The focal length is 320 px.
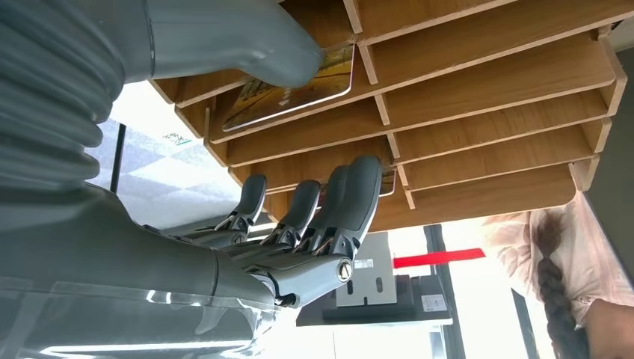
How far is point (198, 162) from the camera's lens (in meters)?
2.216

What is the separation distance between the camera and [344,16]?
0.139m

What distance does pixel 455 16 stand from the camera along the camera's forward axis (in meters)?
0.120

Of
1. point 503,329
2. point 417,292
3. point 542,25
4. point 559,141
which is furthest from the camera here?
point 503,329

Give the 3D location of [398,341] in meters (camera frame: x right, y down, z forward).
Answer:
(0.810, 1.554, 3.150)

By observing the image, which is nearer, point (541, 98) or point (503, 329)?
point (541, 98)

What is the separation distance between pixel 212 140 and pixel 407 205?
13.5 centimetres

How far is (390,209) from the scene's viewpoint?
0.749 feet

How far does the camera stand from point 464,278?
310.6cm

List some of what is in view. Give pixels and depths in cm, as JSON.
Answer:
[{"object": "yellow-patterned room key card", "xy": [326, 84], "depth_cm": 11.8}]

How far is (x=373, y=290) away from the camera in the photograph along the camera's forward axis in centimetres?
107.1

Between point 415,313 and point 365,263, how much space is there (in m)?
0.220

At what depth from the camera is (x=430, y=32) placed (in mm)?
147

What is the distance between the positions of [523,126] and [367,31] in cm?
9.4

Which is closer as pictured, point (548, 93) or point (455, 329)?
point (548, 93)

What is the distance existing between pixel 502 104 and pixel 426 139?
1.62 inches

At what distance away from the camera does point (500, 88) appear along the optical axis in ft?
0.496

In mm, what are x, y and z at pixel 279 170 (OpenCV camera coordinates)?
(-25, -9, 214)
